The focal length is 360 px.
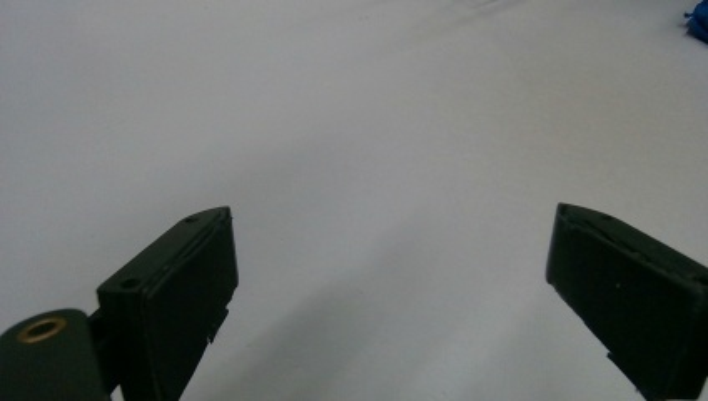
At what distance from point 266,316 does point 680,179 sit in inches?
9.77

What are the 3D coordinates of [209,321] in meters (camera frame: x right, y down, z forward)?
(-0.033, 0.027, 0.081)

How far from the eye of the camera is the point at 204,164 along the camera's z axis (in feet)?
0.607

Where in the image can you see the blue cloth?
(698, 20)

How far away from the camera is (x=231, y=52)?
0.811 ft

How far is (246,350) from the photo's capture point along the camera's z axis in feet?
0.439

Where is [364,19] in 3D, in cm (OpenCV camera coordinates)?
(0.8, -14.8, 29.5)

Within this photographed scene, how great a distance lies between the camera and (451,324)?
14.8 cm

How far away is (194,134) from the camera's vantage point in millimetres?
197

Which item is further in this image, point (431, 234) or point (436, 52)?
point (436, 52)

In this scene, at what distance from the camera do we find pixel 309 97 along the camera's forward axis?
22.6 centimetres

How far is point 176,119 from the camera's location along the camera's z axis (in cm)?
20.3

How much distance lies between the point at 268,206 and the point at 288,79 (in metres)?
0.102

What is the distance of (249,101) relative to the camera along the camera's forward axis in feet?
0.716

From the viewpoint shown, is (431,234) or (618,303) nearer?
(618,303)

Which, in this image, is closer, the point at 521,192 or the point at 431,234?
the point at 431,234

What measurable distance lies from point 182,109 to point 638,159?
0.277m

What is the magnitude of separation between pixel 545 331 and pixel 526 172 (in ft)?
0.301
